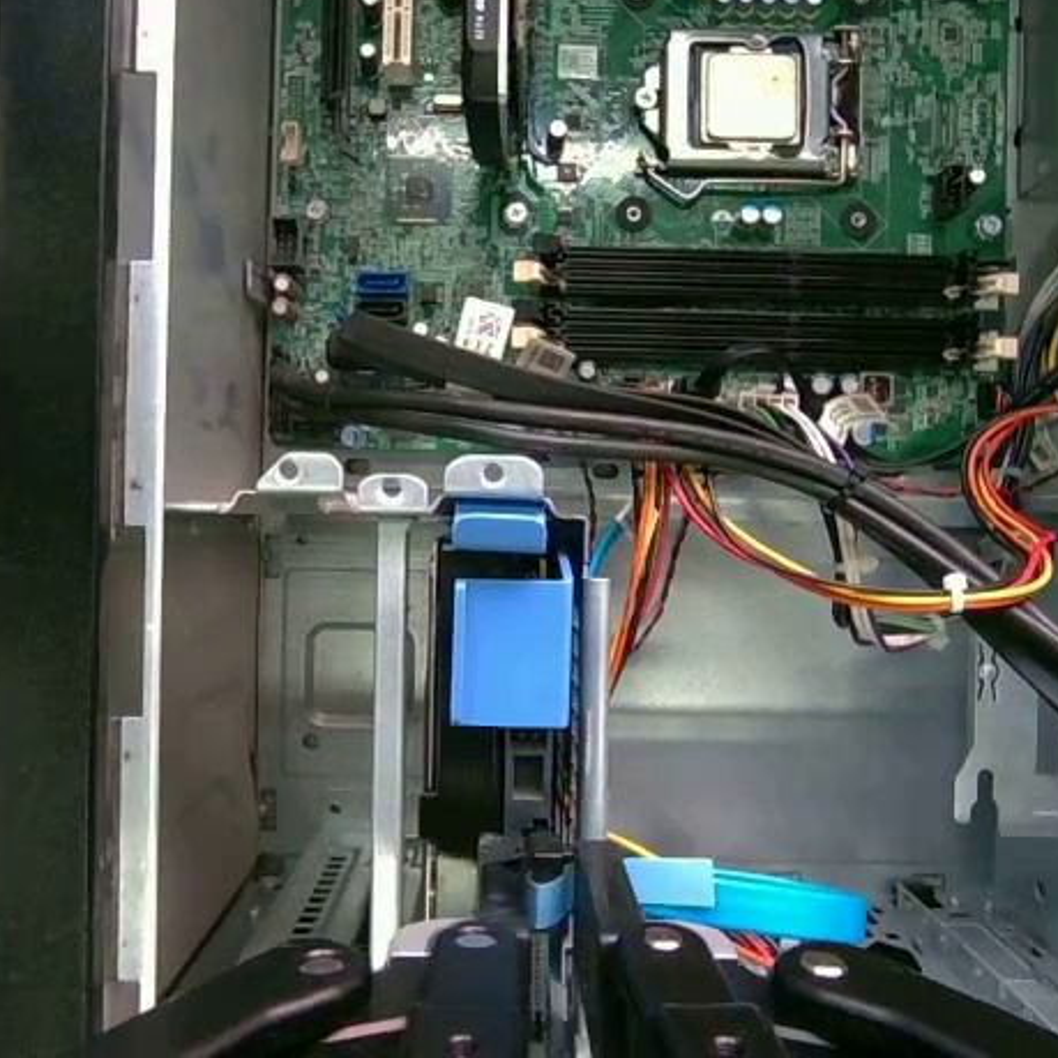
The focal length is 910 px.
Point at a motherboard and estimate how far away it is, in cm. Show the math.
Location: (628, 169)
Edges: (275, 203), (1006, 203)
Size in pixels = 1006 − 275 = 731 px
Physical size ≈ 24.5 cm
Depth = focal length × physical size / size in pixels = 910 × 24.5 / 731 = 30.5 cm
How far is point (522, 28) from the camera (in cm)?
23.9
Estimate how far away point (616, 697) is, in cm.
31.8
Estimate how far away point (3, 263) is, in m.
0.145
